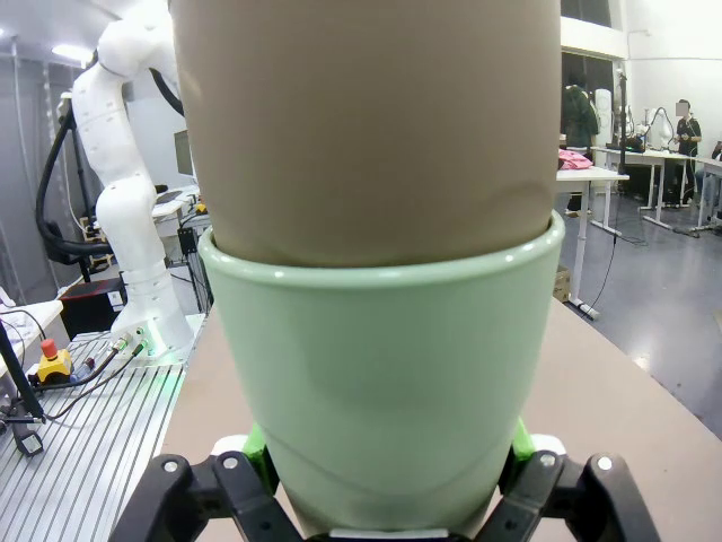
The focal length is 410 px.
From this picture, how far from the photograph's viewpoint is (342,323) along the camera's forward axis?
0.207 feet

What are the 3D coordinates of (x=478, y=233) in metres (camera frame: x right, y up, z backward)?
(0.018, 0.008, -0.062)

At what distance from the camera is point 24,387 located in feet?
1.558

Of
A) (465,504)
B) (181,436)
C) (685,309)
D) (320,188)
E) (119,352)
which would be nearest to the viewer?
(320,188)

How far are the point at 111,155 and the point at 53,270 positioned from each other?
3.830m

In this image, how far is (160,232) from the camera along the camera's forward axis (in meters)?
2.376

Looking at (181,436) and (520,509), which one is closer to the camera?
(520,509)

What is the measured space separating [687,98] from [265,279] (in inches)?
226.77

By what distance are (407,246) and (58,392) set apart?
100.1 centimetres

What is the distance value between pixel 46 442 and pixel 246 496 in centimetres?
81.1

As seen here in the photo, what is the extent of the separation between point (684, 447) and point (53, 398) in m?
1.118

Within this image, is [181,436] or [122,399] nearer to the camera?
[181,436]

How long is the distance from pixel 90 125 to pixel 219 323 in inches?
18.58

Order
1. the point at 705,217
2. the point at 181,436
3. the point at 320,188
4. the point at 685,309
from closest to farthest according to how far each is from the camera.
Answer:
the point at 320,188 → the point at 181,436 → the point at 685,309 → the point at 705,217

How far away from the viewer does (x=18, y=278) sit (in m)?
2.802

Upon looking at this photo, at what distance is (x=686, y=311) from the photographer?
2125 millimetres

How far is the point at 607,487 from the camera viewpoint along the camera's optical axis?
72mm

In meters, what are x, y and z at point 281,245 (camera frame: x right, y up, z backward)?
(-0.013, 0.006, -0.064)

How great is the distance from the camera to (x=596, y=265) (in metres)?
2.971

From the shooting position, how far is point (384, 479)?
0.261ft

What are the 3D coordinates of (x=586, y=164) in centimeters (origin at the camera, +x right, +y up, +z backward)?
(127.9, 67.7, -201.0)

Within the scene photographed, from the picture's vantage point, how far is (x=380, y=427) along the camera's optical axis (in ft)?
0.238
